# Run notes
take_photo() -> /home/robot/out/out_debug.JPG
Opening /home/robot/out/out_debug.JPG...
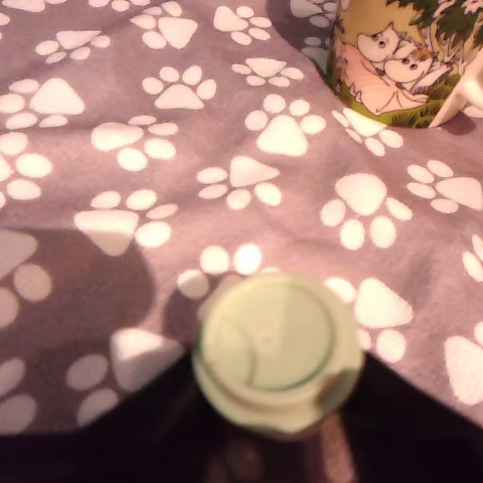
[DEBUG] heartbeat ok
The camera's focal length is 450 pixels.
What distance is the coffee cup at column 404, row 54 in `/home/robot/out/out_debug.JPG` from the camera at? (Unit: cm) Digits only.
18.0
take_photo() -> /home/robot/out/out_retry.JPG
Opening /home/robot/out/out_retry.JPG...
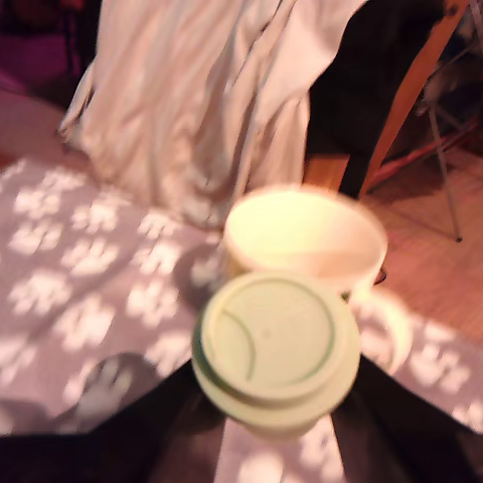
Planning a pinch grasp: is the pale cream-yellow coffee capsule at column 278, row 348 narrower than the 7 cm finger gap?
yes
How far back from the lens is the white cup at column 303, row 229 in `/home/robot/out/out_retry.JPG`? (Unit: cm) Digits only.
26.6
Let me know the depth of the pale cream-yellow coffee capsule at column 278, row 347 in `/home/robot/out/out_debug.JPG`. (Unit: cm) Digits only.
8.9
